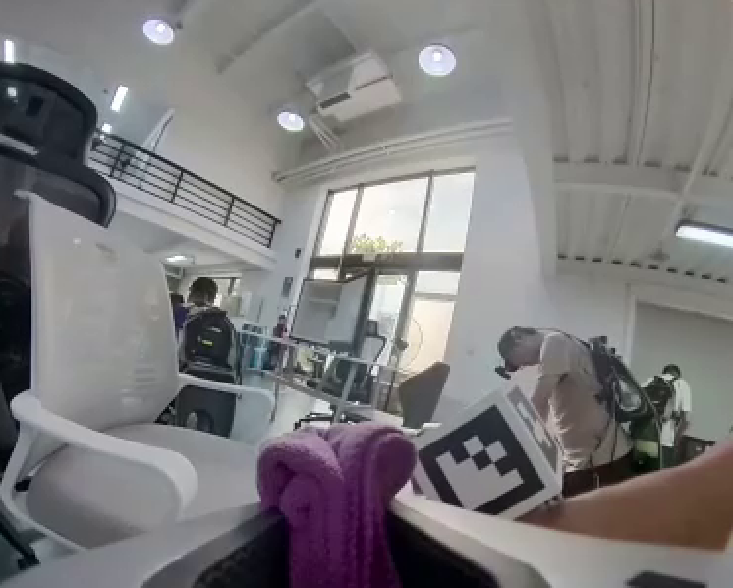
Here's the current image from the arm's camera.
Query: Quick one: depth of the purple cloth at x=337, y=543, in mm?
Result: I'd say 64 millimeters.
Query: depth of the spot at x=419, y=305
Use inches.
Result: It's about 193.9 inches away.
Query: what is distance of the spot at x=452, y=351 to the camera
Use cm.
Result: 420.1 centimeters, roughly.
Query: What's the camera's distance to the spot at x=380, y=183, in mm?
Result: I'd estimate 5935 millimeters.
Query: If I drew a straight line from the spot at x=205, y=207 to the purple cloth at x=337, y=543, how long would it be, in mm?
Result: I get 6477 millimeters.
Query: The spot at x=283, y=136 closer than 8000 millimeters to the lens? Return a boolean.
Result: True
